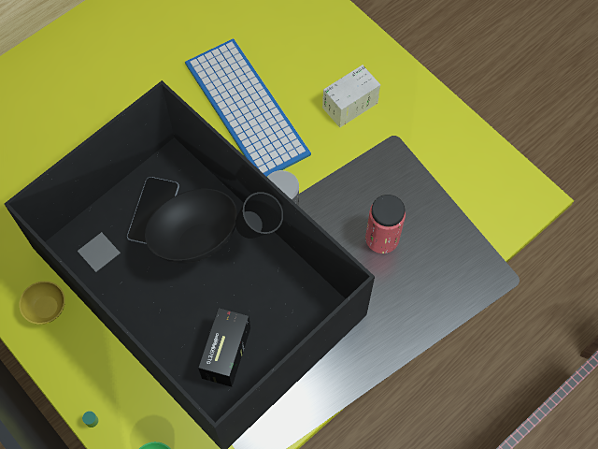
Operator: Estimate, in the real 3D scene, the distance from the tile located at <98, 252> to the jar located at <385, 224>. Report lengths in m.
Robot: ~0.61 metres
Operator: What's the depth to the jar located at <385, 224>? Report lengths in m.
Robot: ~1.84 metres
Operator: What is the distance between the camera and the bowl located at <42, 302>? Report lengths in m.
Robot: ~1.92 metres
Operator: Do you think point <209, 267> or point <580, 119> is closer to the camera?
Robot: Point <209, 267>
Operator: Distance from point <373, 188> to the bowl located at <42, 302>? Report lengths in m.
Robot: ~0.74 metres
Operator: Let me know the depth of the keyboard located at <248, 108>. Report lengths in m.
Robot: ~2.11 metres
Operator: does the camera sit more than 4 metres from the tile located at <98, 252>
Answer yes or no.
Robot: No
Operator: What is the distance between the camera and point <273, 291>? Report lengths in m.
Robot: ~1.94 metres
